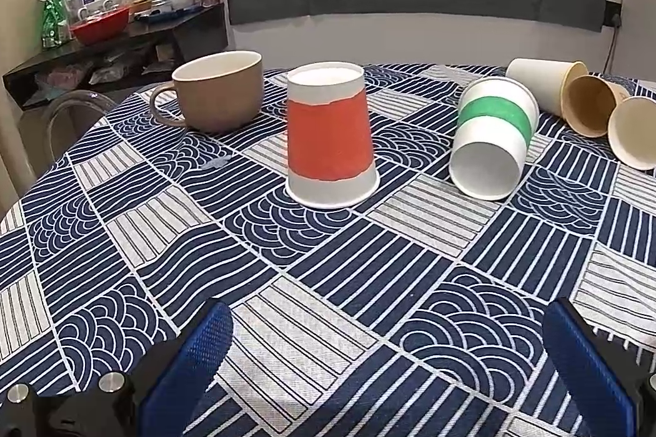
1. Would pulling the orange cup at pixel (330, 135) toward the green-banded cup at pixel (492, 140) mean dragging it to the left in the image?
no
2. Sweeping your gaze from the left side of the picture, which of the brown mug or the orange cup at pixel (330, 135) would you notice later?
the orange cup
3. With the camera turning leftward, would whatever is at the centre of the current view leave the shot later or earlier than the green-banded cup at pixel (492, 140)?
later
